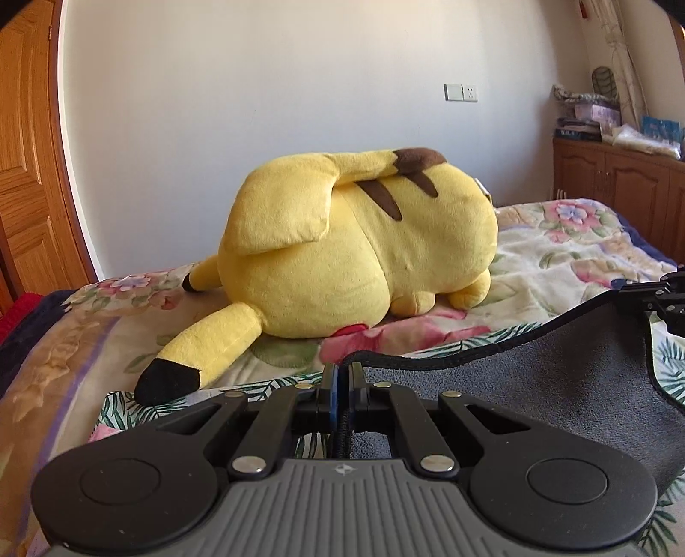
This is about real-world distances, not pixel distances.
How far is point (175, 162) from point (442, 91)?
1.16 metres

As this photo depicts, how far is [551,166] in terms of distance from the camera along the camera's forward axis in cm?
129.8

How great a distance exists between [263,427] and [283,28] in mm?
1388

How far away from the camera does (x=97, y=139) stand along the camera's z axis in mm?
954

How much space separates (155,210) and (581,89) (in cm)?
224.4

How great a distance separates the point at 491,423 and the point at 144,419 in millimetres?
286

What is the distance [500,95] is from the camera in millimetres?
1124

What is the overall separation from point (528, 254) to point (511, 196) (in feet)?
3.44

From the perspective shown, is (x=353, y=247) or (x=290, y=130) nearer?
(x=353, y=247)

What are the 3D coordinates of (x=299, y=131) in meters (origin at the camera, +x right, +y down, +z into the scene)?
(-0.183, -0.648, 1.127)

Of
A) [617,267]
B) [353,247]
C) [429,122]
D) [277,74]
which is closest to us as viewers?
[353,247]

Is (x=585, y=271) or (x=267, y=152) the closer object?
(x=585, y=271)

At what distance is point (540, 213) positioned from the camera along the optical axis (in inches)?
25.42

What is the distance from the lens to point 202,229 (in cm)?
124.8

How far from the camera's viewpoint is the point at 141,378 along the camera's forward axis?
254mm

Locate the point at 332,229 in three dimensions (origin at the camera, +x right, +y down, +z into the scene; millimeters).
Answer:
(-14, -72, 338)

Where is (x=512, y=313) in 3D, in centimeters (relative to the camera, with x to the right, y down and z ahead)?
(21.1, 2.2, 36.6)

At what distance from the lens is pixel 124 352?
1.153 feet

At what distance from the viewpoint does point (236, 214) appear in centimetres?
29.8

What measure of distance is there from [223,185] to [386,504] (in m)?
1.33

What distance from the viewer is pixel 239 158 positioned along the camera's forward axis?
1140 millimetres

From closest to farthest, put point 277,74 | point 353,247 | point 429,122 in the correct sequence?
point 353,247, point 277,74, point 429,122
